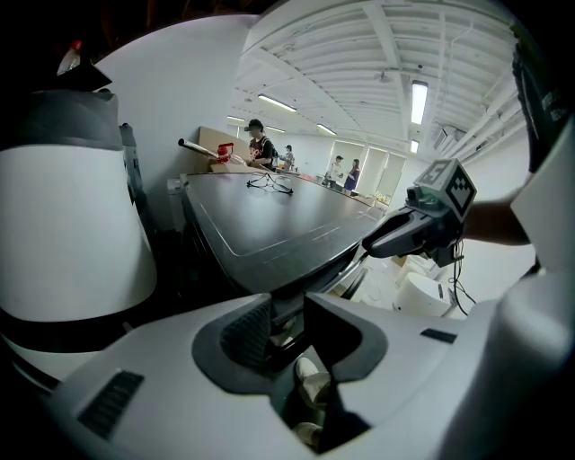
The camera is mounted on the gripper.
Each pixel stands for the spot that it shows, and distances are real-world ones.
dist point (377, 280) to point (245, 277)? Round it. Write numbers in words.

two hundred thirty-four centimetres

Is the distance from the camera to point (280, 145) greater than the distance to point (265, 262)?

yes

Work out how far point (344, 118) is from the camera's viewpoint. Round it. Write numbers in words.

three hundred thirty-eight centimetres

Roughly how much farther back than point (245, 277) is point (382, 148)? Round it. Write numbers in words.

four hundred thirty-nine centimetres

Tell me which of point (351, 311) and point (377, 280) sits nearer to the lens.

point (351, 311)

